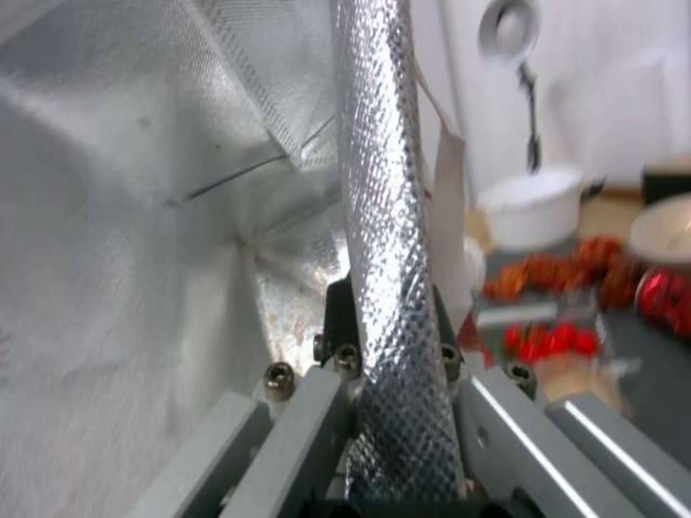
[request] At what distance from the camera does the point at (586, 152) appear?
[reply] 37.4 inches.
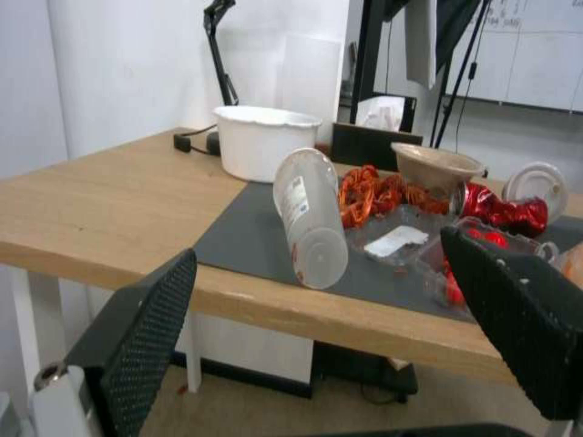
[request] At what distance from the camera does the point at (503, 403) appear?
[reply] 48.3 inches.
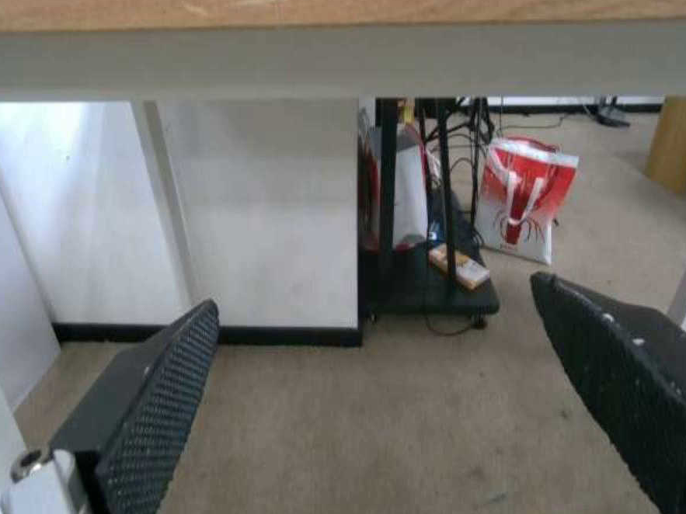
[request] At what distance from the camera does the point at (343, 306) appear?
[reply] 41.0 inches.
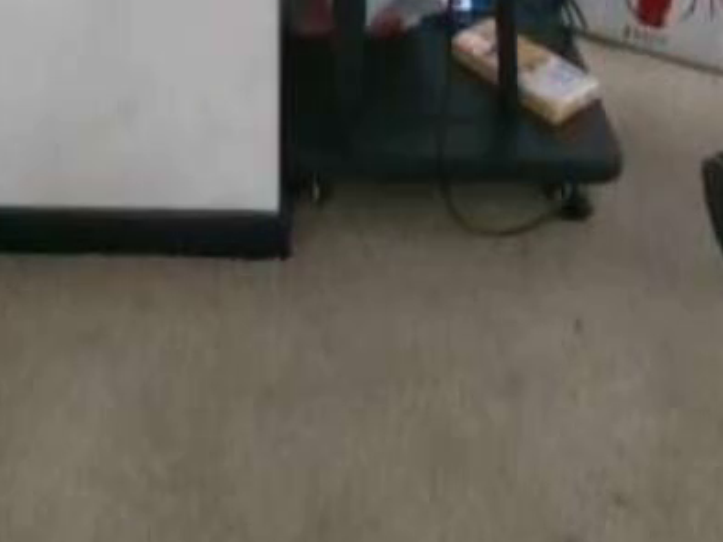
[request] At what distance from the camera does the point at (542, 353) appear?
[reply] 39.2 inches.
